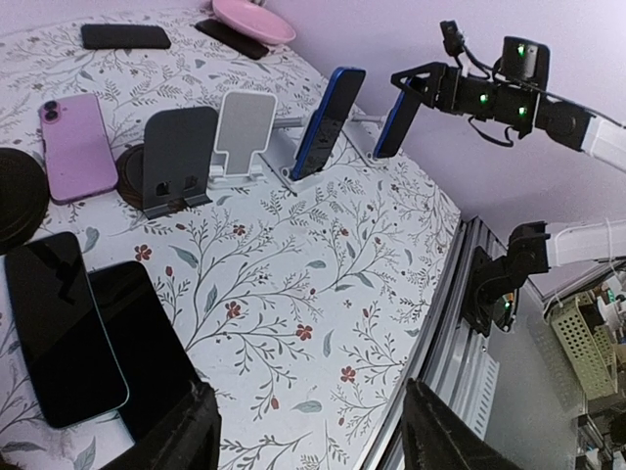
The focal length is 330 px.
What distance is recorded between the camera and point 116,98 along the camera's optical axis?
34.5 centimetres

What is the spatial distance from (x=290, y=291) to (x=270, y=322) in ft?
0.138

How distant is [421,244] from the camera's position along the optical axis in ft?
1.646

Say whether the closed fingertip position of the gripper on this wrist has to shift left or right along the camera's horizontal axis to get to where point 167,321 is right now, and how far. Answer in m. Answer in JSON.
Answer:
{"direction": "left", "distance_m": 0.113}

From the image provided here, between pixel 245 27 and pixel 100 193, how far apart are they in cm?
45.0

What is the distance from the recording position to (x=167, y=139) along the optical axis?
24.8 centimetres

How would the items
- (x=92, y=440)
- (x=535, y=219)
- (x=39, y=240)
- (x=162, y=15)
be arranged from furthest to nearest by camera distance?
(x=535, y=219) → (x=162, y=15) → (x=39, y=240) → (x=92, y=440)

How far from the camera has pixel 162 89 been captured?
39.4cm

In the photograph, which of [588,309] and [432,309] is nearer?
[432,309]

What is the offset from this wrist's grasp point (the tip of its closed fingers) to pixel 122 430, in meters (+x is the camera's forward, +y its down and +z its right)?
(0.092, 0.093, -0.136)

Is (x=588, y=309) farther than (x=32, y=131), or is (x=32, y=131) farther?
(x=588, y=309)

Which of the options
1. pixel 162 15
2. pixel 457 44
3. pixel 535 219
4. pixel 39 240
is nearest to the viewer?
pixel 39 240

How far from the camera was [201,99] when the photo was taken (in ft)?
1.382

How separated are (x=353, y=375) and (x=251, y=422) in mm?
119

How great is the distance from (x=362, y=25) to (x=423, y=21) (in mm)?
133

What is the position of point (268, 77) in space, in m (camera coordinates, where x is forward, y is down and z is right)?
(0.543, -0.268, -0.072)

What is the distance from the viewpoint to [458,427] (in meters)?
0.064

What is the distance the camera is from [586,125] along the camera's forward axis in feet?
1.034

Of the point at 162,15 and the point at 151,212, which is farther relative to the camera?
the point at 162,15

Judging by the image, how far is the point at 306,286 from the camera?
34.6cm

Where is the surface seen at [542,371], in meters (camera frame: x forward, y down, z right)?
(0.513, 0.281, 0.464)

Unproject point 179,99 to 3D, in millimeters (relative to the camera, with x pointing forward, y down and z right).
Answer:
(399, -175, -174)

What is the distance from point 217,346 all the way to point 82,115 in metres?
0.283

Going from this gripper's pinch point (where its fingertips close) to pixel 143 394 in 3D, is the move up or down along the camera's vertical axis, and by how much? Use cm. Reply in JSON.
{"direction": "down", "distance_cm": 6.6}

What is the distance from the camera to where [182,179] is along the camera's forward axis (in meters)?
0.289

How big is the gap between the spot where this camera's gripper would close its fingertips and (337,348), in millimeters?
241

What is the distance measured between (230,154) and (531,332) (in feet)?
2.144
